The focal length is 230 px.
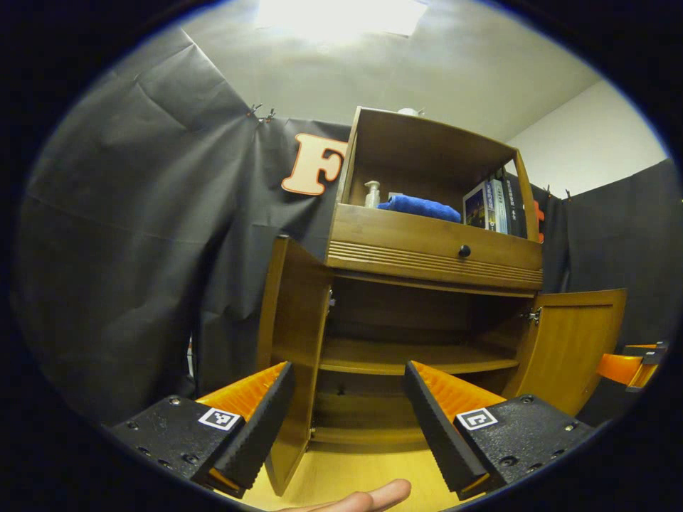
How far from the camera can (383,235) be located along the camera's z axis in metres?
0.430

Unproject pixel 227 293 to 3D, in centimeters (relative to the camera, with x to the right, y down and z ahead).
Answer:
(-37.3, 13.6, 66.7)

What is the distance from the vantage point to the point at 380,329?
2.406 ft

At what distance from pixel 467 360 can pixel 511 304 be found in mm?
226

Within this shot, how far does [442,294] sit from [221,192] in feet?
2.791

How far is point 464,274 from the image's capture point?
41.3 cm

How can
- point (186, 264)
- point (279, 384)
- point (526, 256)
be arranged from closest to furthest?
point (279, 384)
point (526, 256)
point (186, 264)

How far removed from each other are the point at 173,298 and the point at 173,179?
0.379 m

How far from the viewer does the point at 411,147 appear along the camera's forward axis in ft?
2.288

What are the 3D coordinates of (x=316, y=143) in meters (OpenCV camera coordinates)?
(-0.107, -0.539, 0.847)

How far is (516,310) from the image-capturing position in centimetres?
48.0

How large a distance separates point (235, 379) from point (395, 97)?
209.2 cm

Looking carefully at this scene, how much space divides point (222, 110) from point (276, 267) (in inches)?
33.28

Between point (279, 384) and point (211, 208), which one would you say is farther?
point (211, 208)

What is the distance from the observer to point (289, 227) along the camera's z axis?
0.799 metres

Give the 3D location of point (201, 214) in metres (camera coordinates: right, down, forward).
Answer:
(-0.420, -0.142, 0.580)

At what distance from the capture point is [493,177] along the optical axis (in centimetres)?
69.1

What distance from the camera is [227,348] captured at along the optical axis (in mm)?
643

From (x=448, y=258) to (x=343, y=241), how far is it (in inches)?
8.43

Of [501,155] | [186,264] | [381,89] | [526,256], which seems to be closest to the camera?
[526,256]

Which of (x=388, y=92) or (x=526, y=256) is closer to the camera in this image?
(x=526, y=256)

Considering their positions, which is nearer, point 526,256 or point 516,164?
point 526,256

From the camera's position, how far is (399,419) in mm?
536
